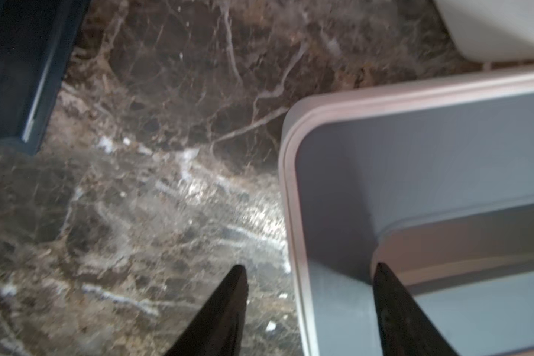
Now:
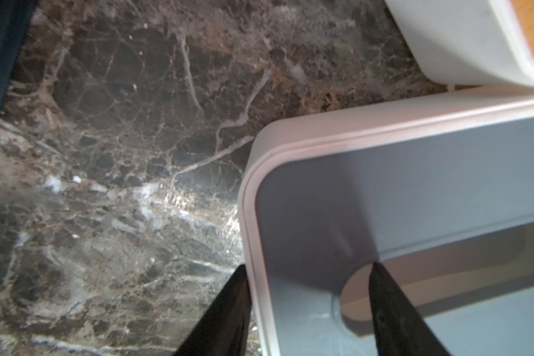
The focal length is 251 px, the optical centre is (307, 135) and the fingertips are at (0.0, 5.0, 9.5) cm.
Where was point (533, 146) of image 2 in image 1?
out of view
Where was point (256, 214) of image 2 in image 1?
[295, 172]
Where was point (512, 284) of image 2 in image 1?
out of view
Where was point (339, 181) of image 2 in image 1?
[375, 145]
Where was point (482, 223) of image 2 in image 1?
[516, 195]
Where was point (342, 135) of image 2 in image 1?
[381, 98]
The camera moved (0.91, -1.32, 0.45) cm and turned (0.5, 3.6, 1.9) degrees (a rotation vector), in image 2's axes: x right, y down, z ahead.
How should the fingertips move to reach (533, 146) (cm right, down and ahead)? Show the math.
In image 1: out of view, so can't triangulate
Depth ≈ 9.3 cm
Right of the camera = (x - centre x) * depth / focal length = (533 - 307) * 9.3 / 251 = 8.4 cm
Down from the camera = (y - centre y) * depth / focal length = (146 - 135) * 9.3 / 251 = 0.4 cm
From the fingertips = (right, down, depth) - fingertips = (8.4, 0.4, 9.3) - (0.0, 5.0, 9.5) = (8.4, -4.6, -0.2) cm
Would the fingertips close on that exact spot? no
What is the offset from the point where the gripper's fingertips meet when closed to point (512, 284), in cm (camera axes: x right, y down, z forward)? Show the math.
In image 1: out of view, so can't triangulate
Depth ≈ 10.9 cm
Right of the camera ≈ 9.0 cm
Down from the camera ≈ 6.1 cm
From the fingertips = (right, down, depth) - fingertips = (9.0, 6.1, 10.9) - (0.0, 5.0, 9.5) = (9.0, 1.1, 1.4) cm
Would the fingertips close on that exact spot? no
